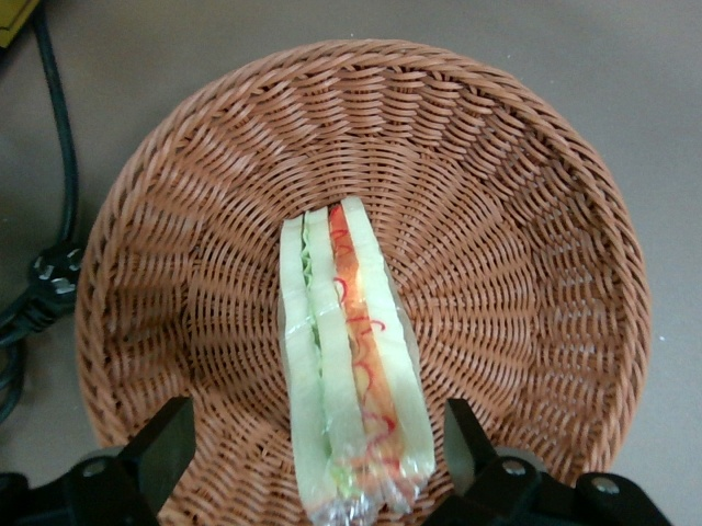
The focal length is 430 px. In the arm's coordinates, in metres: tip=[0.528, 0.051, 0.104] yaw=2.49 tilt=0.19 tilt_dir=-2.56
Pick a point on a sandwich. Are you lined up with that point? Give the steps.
Sandwich: at (346, 351)
Where the gripper would land: (322, 404)
Gap right in the picture ≈ 0.010 m
Gap up in the picture ≈ 0.019 m
Picture right, in the arm's axes = (cos(yaw), sin(yaw)) = (cos(2.49), sin(2.49)) = (-0.795, 0.606)
Picture up, in the arm's axes = (-sin(yaw), cos(yaw)) = (-0.606, -0.795)
Move = gap right × picture right + gap up × picture up = 0.010 × (-0.795, 0.606) + 0.019 × (-0.606, -0.795) = (-0.019, -0.009) m
Goal = tip + move = (0.528, 0.051) + (-0.019, -0.009) = (0.509, 0.042) m
Distance to move = √((-0.019)² + (-0.009)²) = 0.021 m
Lined up (within 0.02 m)? 0.021 ≥ 0.02, so no
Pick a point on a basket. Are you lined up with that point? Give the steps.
Basket: at (527, 219)
Where the gripper would land: (322, 404)
Gap right in the picture ≈ 0.124 m
Gap up in the picture ≈ 0.082 m
Picture right, in the arm's axes = (cos(yaw), sin(yaw)) = (cos(2.49), sin(2.49)) = (-0.795, 0.606)
Picture up, in the arm's axes = (-sin(yaw), cos(yaw)) = (-0.606, -0.795)
Move = gap right × picture right + gap up × picture up = 0.124 × (-0.795, 0.606) + 0.082 × (-0.606, -0.795) = (-0.148, 0.010) m
Goal = tip + move = (0.528, 0.051) + (-0.148, 0.010) = (0.380, 0.061) m
Distance to move = √((-0.148)² + 0.010²) = 0.148 m
Lined up (within 0.02 m)? 0.148 ≥ 0.02, so no
